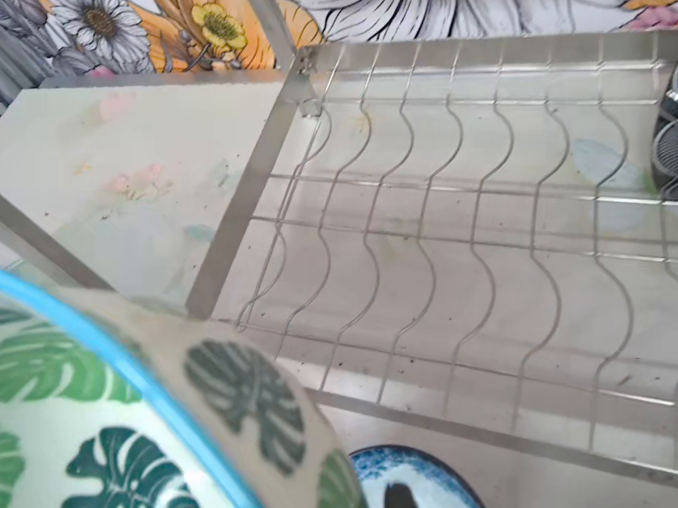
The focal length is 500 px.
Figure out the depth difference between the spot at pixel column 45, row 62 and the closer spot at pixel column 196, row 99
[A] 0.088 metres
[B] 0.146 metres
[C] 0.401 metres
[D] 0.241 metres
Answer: [B] 0.146 metres
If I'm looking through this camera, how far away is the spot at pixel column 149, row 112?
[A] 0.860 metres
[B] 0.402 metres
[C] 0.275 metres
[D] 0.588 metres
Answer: [D] 0.588 metres
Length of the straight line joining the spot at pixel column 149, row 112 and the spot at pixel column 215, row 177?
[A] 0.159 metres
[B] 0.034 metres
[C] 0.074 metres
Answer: [A] 0.159 metres
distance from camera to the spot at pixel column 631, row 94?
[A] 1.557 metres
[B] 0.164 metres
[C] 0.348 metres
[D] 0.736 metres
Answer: [C] 0.348 metres
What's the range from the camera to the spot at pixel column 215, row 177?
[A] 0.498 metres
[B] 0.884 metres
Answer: [A] 0.498 metres
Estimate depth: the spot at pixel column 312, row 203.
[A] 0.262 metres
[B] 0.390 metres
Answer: [B] 0.390 metres
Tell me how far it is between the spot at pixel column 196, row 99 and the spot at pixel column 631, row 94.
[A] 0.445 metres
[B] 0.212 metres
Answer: [A] 0.445 metres
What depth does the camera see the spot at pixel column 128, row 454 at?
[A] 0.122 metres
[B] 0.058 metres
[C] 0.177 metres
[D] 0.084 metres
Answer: [A] 0.122 metres
